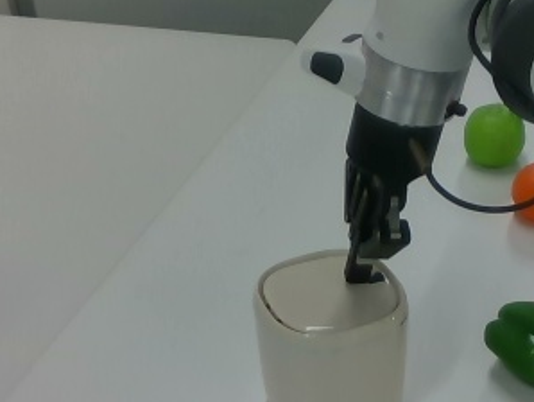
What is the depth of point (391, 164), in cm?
87.6
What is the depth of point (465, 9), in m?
0.794
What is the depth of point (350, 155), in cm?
89.9
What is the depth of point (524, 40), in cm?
72.8
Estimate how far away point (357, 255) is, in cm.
96.7
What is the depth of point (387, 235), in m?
0.891
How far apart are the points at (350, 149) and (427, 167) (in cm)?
6.5
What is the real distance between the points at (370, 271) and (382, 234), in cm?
8.7
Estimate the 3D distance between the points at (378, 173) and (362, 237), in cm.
7.9
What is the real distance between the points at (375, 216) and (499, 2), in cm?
21.0
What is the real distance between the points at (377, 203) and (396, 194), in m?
0.021
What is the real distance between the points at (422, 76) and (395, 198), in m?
0.115
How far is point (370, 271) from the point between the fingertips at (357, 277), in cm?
2.3
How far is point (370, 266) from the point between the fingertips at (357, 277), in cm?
2.7
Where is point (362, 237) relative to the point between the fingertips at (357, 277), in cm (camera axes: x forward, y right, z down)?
-4.8, 0.1, -3.4
